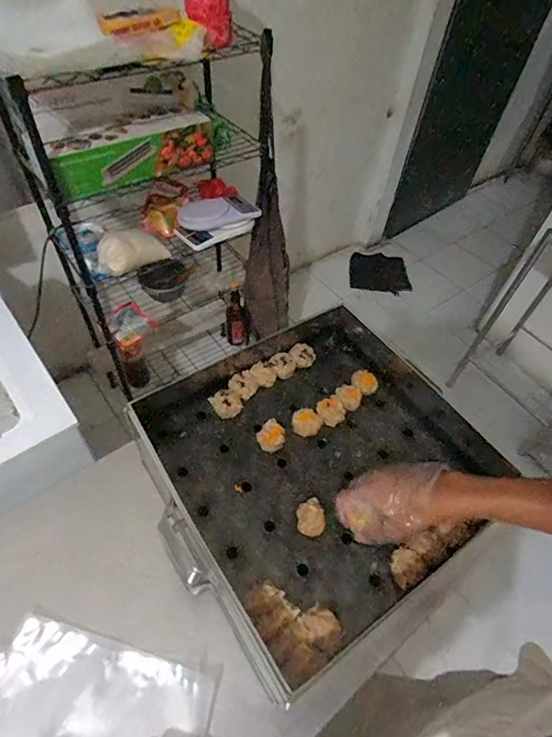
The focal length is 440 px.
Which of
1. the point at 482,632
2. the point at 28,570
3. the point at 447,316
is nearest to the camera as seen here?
the point at 28,570

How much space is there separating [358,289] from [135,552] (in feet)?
6.315

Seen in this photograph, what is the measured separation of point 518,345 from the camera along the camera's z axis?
1.962 m

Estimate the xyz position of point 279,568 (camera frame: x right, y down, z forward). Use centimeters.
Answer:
(0.5, 25.8, 56.2)

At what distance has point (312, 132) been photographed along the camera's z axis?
1789 mm

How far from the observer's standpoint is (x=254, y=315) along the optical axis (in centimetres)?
156.7

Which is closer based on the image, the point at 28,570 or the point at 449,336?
the point at 28,570

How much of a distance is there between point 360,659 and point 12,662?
45.1 cm

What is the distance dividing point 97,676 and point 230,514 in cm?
25.5

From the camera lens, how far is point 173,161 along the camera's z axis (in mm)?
1005

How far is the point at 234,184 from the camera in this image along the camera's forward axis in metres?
1.241

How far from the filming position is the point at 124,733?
52.5 centimetres

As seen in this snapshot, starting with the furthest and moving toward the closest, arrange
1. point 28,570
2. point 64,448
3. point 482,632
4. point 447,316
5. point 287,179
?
point 447,316, point 287,179, point 482,632, point 64,448, point 28,570

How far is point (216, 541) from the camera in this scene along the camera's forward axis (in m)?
0.565

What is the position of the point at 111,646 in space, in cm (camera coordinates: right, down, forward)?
(-21.6, 36.4, 57.1)

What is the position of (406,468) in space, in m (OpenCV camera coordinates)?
(0.165, 0.126, 0.552)

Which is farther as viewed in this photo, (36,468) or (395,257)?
(395,257)

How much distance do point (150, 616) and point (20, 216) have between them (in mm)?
1167

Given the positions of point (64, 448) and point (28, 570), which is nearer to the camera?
point (28, 570)

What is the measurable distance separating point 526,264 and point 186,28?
1.534 m

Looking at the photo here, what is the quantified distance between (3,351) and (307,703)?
844mm

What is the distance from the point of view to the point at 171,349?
65.65 inches

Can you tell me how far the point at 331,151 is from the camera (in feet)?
6.162
